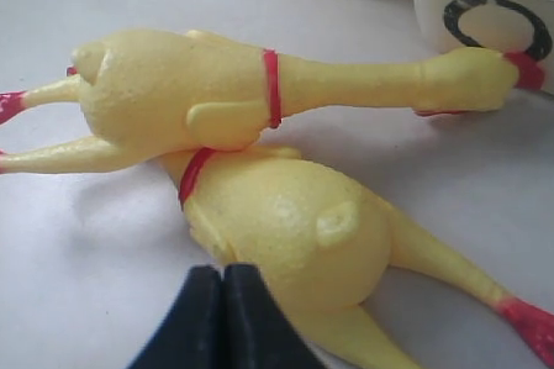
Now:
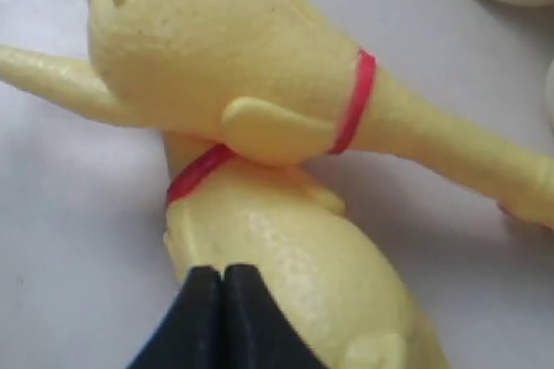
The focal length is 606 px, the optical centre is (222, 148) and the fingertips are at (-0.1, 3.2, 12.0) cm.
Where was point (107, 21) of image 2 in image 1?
[89, 95]
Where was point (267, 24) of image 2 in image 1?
[191, 56]
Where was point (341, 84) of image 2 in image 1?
[255, 72]
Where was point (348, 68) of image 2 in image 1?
[256, 61]
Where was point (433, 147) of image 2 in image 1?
[337, 87]
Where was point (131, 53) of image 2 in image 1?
[111, 108]
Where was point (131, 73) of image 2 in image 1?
[117, 122]
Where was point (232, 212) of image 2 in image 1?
[222, 186]
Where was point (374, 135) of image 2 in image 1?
[294, 96]
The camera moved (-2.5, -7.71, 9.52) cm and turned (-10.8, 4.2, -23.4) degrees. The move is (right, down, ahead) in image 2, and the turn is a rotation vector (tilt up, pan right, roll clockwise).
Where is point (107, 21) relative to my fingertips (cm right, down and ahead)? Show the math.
Same point in image 1: (89, 95)
Lens distortion: small
Without the rotation = (89, 95) rotated by (10.8, -4.2, 23.4) degrees = (94, -84)
Disparity in y = -84 - 21 = -105 px
Pixels from centre = -84 - 148 = -232 px
Depth = (focal length · move down - pixels from centre · move ahead) / disparity = (606 · (-7.71) - (-232) · 9.52) / (-105) = (-4672.26 - (-2208.64)) / (-105) = -2463.62 / (-105) = 23.5 cm
Right of the camera = (x - centre x) · depth / focal length = (107 - 222) · 23.5 / 606 = -4.5 cm
Down from the camera = (y - centre y) · depth / focal length = (21 - 148) · 23.5 / 606 = -4.9 cm
From the fingertips = (right, down, depth) - fingertips = (-4.5, -4.9, 23.5) - (-0.1, 3.2, 12.0) = (-4.4, -8.1, 11.5) cm
Between the fingers? no
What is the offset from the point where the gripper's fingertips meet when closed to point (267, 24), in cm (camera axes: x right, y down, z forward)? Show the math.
Same point in image 1: (191, 56)
Lens distortion: small
Without the rotation = (191, 56) rotated by (10.8, -4.2, 23.4) degrees = (210, -78)
Disparity in y = -78 - 24 = -102 px
Pixels from centre = -78 - 148 = -226 px
Depth = (focal length · move down - pixels from centre · move ahead) / disparity = (606 · (-7.71) - (-226) · 9.52) / (-102) = (-4672.26 - (-2151.52)) / (-102) = -2520.74 / (-102) = 24.7 cm
Right of the camera = (x - centre x) · depth / focal length = (267 - 222) · 24.7 / 606 = 1.8 cm
Down from the camera = (y - centre y) · depth / focal length = (24 - 148) · 24.7 / 606 = -5.1 cm
From the fingertips = (right, down, depth) - fingertips = (1.8, -5.1, 24.7) - (-0.1, 3.2, 12.0) = (1.9, -8.3, 12.7) cm
Between the fingers? no
